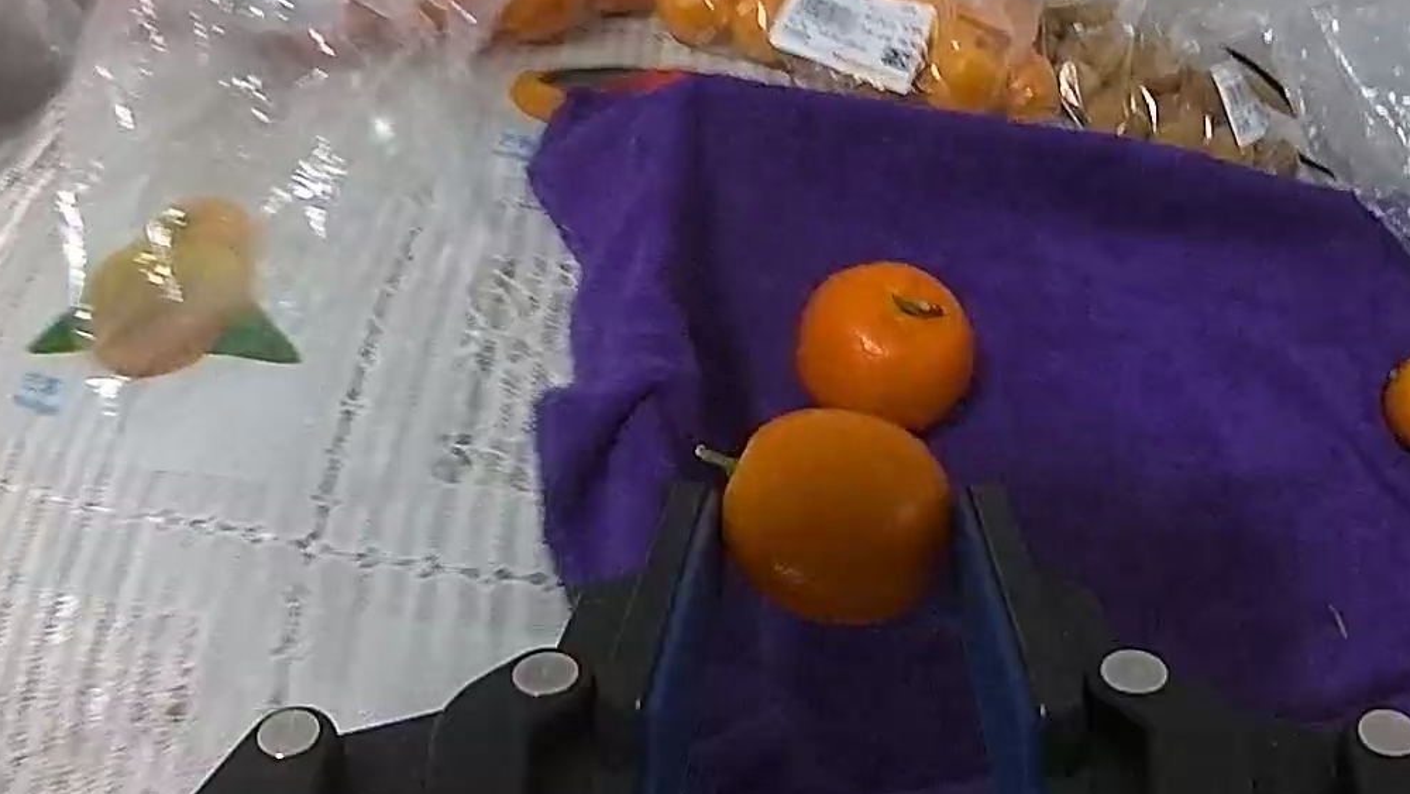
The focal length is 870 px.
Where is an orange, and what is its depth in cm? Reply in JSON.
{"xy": [884, 337], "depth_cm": 19.4}
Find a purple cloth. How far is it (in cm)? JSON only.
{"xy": [1189, 332], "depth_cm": 27.2}
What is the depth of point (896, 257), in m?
0.261
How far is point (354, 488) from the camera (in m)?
0.171
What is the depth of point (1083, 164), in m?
0.284
